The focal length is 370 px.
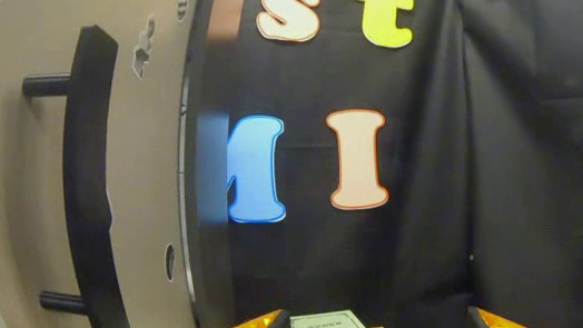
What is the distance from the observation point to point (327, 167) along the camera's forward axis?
92.8cm

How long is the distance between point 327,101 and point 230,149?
29.2 cm

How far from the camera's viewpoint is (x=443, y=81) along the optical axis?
939 millimetres

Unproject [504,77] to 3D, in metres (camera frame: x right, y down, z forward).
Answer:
(0.530, -0.260, 0.761)

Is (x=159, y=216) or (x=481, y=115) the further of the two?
(x=481, y=115)

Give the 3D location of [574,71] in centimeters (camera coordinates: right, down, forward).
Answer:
(60.5, -24.3, 57.2)

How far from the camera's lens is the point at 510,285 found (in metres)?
0.673

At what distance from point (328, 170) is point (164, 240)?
2.091 feet

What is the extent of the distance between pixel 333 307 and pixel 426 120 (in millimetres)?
662

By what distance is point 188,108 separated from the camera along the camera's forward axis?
39.6 centimetres

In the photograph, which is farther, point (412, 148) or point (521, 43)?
point (412, 148)

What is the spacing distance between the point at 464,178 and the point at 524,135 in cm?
22.0

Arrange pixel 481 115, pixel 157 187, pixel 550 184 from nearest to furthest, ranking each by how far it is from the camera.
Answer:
1. pixel 157 187
2. pixel 550 184
3. pixel 481 115

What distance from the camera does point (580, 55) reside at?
1.827ft

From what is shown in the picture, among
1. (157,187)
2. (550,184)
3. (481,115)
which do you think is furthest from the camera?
(481,115)

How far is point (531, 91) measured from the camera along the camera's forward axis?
68.4 centimetres

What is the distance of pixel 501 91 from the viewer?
772mm

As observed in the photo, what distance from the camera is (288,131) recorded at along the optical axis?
911 mm

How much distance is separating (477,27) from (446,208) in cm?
61.0

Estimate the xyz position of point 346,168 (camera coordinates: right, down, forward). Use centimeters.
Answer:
(14.5, 1.3, 93.3)

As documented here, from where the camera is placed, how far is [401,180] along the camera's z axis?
0.955 meters

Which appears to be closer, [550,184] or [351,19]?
[550,184]

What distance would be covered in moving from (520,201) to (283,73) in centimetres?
69.7
